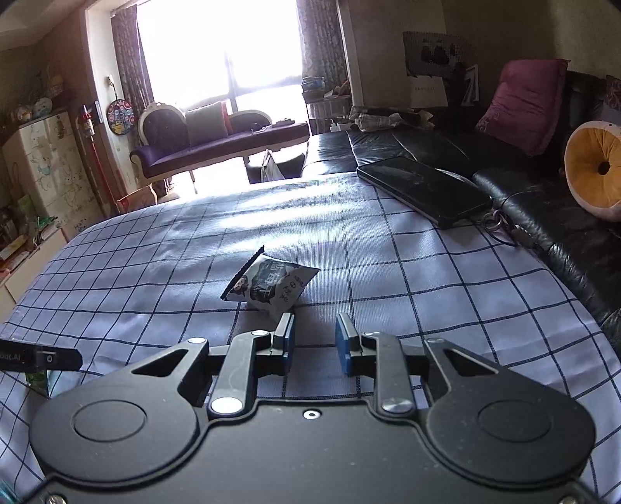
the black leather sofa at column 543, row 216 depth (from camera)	0.64 meters
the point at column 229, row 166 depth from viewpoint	2.85 meters
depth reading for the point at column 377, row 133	1.60 meters
